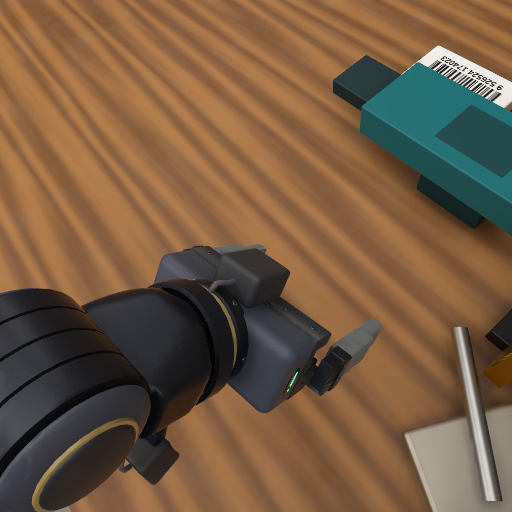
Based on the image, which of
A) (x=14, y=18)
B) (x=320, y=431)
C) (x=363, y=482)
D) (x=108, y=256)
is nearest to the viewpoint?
(x=363, y=482)

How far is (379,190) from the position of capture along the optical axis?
51.0 cm

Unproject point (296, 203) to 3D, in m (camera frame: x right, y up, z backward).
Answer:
(0.050, 0.064, -0.520)

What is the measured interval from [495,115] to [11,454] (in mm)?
473

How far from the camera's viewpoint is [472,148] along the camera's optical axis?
0.409 metres

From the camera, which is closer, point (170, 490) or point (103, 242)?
point (170, 490)

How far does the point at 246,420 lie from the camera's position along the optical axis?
16.31 inches

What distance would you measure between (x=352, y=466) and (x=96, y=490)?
0.243 m

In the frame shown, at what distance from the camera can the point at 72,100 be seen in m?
0.673

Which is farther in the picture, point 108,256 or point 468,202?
point 108,256

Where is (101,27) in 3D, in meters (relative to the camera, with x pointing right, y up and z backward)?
(-0.273, 0.404, -0.751)

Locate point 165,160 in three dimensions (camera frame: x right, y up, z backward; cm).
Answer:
(-12.5, 13.1, -58.5)

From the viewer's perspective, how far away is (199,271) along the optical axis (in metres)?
0.268

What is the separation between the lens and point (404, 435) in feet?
1.232

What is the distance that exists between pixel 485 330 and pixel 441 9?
0.496 metres

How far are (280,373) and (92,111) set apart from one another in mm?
576

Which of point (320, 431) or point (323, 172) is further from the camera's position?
point (323, 172)

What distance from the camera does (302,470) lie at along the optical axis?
387 mm

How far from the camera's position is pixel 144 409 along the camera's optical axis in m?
0.171

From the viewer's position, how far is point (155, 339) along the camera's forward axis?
0.654 ft

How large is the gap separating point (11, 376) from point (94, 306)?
0.222 ft

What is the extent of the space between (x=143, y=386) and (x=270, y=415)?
26.7 cm

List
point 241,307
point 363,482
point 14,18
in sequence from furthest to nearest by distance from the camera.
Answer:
1. point 14,18
2. point 363,482
3. point 241,307
